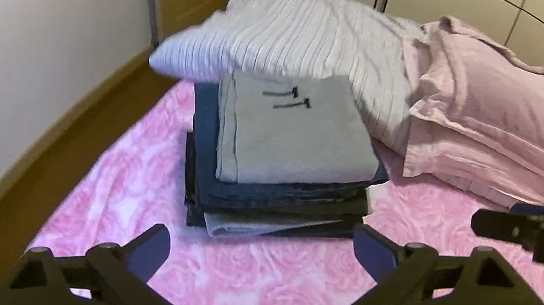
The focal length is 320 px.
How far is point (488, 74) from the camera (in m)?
0.511
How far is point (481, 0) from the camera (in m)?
1.409
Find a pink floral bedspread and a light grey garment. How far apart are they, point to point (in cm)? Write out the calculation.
Pink floral bedspread: pixel (133, 189), depth ≈ 52.8 cm
Light grey garment: pixel (272, 141), depth ≈ 43.5 cm
Gap in the image plane ≈ 25.7 cm
Depth gap = 52.8 − 43.5 = 9.3 cm
Distance = √(gap in the image plane² + depth gap²) = √(25.7² + 9.3²) = 27.3 cm
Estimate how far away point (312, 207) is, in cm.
45.0
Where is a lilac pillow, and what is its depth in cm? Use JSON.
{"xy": [512, 126], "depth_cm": 49.4}
